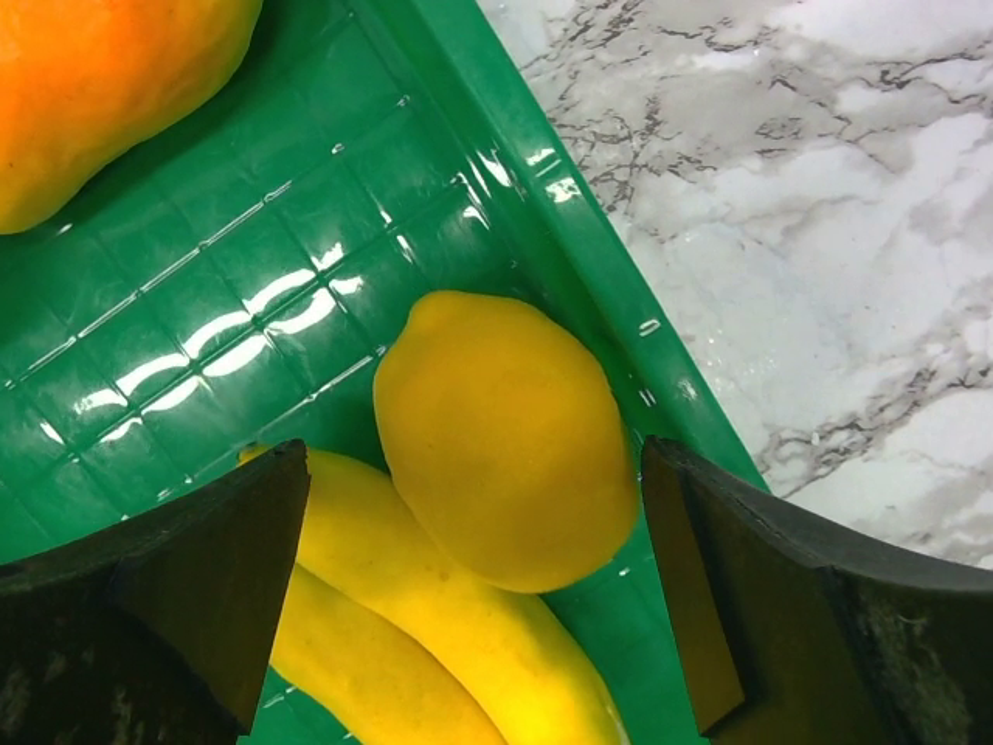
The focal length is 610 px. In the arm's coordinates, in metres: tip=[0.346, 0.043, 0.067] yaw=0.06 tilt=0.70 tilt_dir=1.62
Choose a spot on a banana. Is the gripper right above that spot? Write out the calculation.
Banana: pixel (335, 651)
Where the gripper would land: (477, 456)
Error right in the image ≈ -0.043 m
Error up in the image ≈ -0.062 m
Image right, in the arm's axes = (cos(yaw), sin(yaw)) = (cos(0.06), sin(0.06)) = (0.998, 0.060)
Image up, in the arm's axes = (-sin(yaw), cos(yaw)) = (-0.060, 0.998)
Move = error right × image right + error up × image up = -0.043 × (0.998, 0.060) + (-0.062) × (-0.060, 0.998) = (-0.039, -0.064) m
Target = tip + move = (0.346, 0.043) + (-0.039, -0.064) = (0.307, -0.021) m
Distance to move = √((-0.039)² + (-0.064)²) = 0.075 m
Lined up (within 0.02 m)? 0.075 ≥ 0.02, so no
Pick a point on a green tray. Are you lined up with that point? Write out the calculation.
Green tray: pixel (214, 298)
Where the gripper would land: (477, 456)
Error right in the image ≈ -0.083 m
Error up in the image ≈ 0.039 m
Image right, in the arm's axes = (cos(yaw), sin(yaw)) = (cos(0.06), sin(0.06)) = (0.998, 0.060)
Image up, in the arm's axes = (-sin(yaw), cos(yaw)) = (-0.060, 0.998)
Move = error right × image right + error up × image up = -0.083 × (0.998, 0.060) + 0.039 × (-0.060, 0.998) = (-0.085, 0.034) m
Target = tip + move = (0.346, 0.043) + (-0.085, 0.034) = (0.261, 0.077) m
Distance to move = √((-0.085)² + 0.034²) = 0.092 m
Lined up (within 0.02 m)? 0.092 ≥ 0.02, so no
